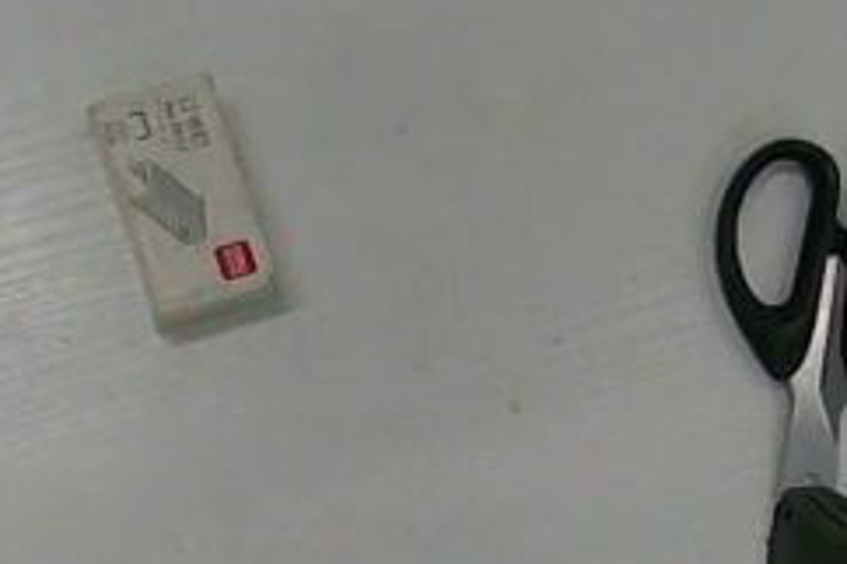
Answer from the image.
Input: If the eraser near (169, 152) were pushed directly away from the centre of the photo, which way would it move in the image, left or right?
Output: left
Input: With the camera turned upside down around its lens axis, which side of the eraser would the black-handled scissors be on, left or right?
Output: left
